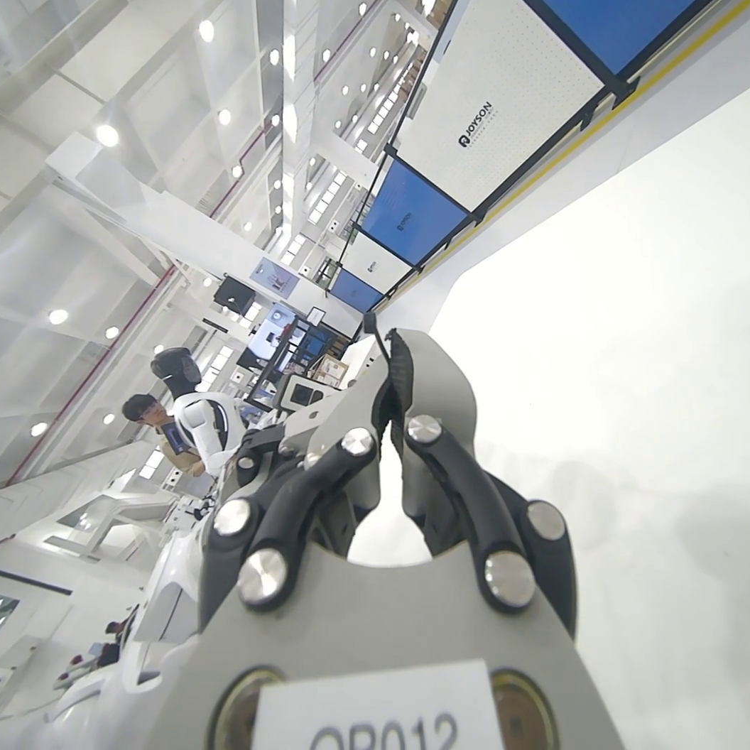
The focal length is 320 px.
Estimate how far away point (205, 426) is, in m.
1.411
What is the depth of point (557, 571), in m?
0.064
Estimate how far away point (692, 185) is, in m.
0.277
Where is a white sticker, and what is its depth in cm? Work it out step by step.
Pixel: (441, 707)
Opposite edges: (258, 705), (493, 705)
Span in pixels = 493 − 258 = 235 px
Real span ≈ 3.4 cm
Distance from the camera = focal length × real span / span in pixels = 320 × 3.4 / 235 = 4.6 cm
